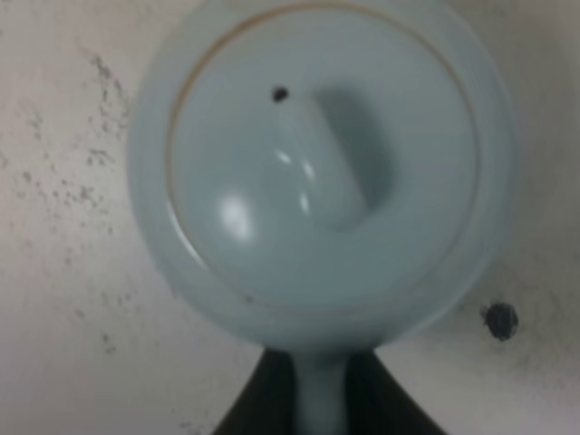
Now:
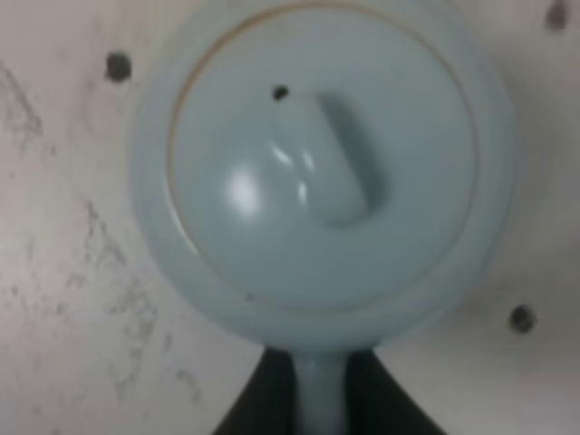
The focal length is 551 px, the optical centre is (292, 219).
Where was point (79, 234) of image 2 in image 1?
[90, 98]
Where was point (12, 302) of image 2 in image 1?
[26, 192]
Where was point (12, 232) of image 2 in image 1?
[10, 105]
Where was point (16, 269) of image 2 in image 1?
[24, 151]
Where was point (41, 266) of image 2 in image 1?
[52, 145]
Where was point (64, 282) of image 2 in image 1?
[83, 162]
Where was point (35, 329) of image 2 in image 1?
[59, 223]
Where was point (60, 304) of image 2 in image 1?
[83, 191]
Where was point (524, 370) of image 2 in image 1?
on the gripper
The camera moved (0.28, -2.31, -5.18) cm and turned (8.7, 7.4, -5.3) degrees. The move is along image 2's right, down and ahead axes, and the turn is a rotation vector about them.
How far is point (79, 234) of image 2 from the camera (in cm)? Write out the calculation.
Same point in image 1: (90, 98)
Lens distortion: small
Corrected for the turn = (90, 98) rotated by (-8.7, -7.4, 5.3) degrees = (20, 157)
Shift in y = 157 - 234 = -77 px
Pixels from centre = 157 - 219 = -62 px
Depth = (focal length * move down - pixels from centre * move ahead) / shift = (551 * (-2.31) - (-62) * (-5.18)) / (-77) = (-1272.81 - 321.16) / (-77) = -1593.97 / (-77) = 20.7 cm
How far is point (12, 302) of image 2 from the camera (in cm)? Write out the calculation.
Same point in image 1: (26, 192)
Lens distortion: small
Corrected for the turn = (26, 192) rotated by (-8.7, -7.4, 5.3) degrees = (-68, 247)
Shift in x = -68 - 12 = -80 px
Pixels from centre = -68 - 292 = -360 px
Depth = (focal length * move right - pixels from centre * move ahead) / shift = (551 * 0.28 - (-360) * (-5.18)) / (-80) = (154.28 - 1864.8) / (-80) = -1710.52 / (-80) = 21.4 cm
